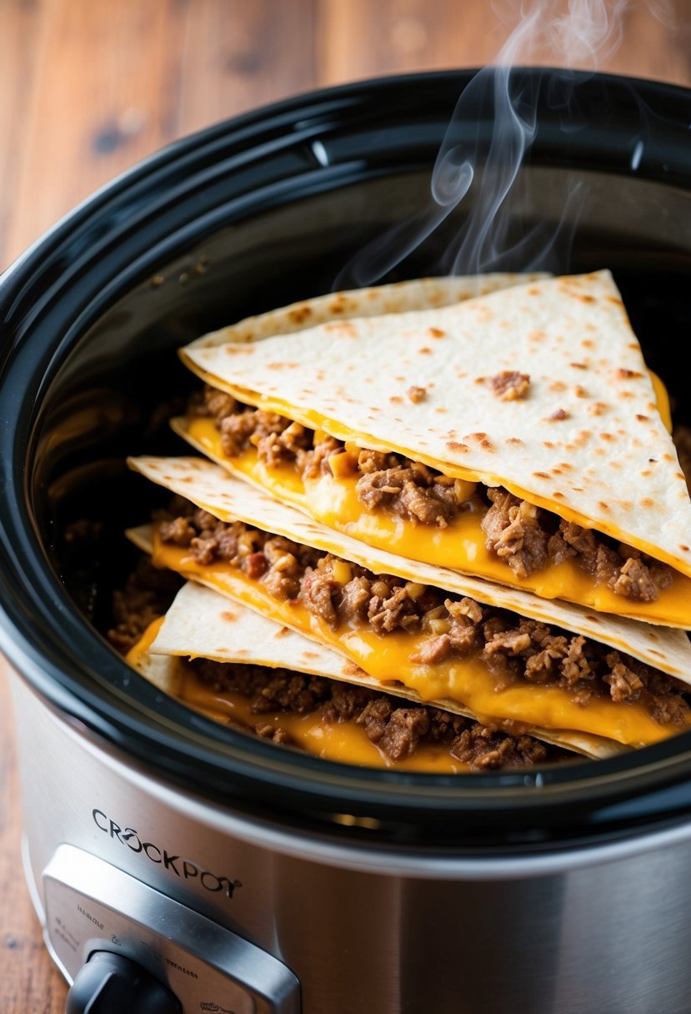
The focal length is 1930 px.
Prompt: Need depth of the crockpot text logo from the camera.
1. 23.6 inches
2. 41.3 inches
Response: 1

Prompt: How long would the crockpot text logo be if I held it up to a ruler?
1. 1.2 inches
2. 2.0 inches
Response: 2

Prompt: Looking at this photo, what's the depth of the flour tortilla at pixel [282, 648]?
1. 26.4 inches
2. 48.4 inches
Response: 1

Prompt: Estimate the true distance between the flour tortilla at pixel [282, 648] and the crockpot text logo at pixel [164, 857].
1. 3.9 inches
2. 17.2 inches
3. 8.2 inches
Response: 1

